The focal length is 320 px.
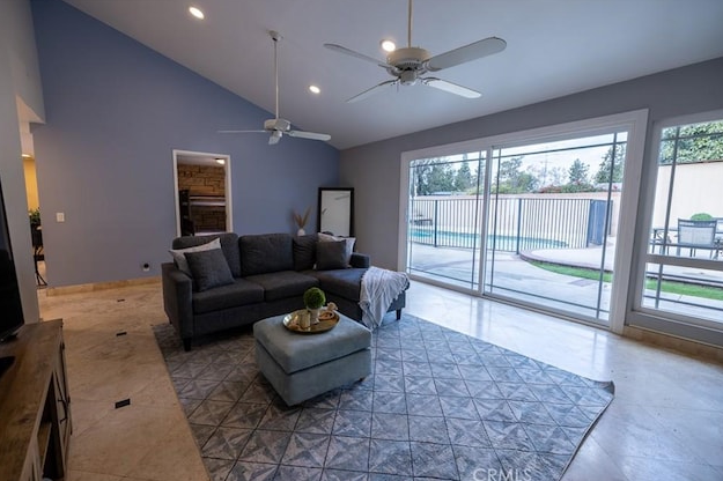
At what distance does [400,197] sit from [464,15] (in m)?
3.17

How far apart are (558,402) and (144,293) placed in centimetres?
518

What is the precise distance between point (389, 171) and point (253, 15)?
324 centimetres

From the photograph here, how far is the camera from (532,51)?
305 cm

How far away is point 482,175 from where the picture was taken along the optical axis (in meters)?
4.62

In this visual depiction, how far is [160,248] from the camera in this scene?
516cm

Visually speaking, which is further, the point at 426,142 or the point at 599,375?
the point at 426,142

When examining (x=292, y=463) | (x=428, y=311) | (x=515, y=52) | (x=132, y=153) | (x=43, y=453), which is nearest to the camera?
(x=43, y=453)

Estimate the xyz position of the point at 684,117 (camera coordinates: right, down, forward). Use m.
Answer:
(2.96, -1.13, 2.92)

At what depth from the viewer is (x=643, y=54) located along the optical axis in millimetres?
2834

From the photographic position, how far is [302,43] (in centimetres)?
377

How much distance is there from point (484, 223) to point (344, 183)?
11.3 feet

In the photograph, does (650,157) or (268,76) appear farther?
(268,76)

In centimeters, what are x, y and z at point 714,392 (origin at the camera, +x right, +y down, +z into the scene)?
(264, 114, 239)

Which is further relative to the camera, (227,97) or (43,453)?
(227,97)

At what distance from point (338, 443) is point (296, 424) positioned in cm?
31

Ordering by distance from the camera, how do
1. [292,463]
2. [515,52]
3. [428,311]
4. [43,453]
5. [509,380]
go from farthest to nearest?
[428,311] > [515,52] > [509,380] > [292,463] > [43,453]

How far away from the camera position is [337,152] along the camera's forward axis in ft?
23.3

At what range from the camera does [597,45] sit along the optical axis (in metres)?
2.84

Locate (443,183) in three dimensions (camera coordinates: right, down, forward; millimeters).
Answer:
(1371, -961, 5291)

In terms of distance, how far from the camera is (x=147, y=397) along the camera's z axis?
2.25m

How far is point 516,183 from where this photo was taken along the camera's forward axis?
14.3 feet

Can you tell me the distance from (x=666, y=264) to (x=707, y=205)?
626 mm
